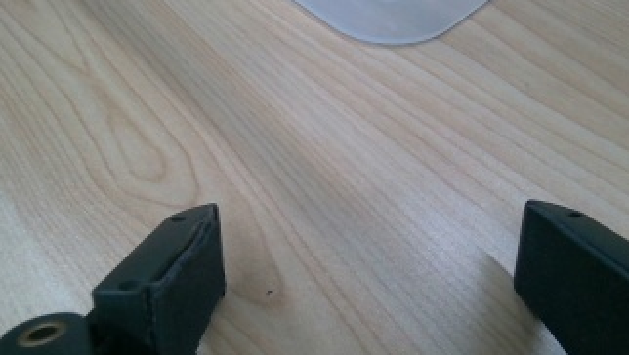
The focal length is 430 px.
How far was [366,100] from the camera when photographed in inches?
5.30

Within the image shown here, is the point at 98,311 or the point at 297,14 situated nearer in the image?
the point at 98,311

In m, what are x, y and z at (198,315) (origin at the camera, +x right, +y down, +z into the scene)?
(-0.020, 0.024, 0.075)

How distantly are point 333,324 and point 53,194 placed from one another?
0.279 feet

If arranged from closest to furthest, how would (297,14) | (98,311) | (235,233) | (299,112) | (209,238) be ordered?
(98,311)
(209,238)
(235,233)
(299,112)
(297,14)

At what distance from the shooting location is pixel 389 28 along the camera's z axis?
15.1 cm

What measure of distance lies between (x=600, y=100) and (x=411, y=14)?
7.0cm

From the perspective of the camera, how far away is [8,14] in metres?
0.16

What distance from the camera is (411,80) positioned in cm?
13.8

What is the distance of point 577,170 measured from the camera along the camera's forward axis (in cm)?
11.8

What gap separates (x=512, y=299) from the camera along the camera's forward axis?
0.10m

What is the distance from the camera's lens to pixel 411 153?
0.12 metres

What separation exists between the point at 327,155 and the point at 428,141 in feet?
0.10

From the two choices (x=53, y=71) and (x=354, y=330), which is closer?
(x=354, y=330)

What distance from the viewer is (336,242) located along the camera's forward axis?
109 mm

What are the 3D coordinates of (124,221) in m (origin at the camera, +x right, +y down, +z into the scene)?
(-0.051, 0.012, 0.115)

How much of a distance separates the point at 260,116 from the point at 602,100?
0.11 meters

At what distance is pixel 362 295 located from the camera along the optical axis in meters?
0.10

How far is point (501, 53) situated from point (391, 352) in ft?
0.35

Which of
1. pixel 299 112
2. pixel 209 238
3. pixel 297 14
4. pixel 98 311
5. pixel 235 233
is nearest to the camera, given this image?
pixel 98 311

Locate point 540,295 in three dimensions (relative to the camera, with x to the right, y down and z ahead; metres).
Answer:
(0.045, 0.024, 0.082)

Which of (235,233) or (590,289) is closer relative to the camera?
(590,289)

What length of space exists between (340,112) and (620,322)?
0.09 m
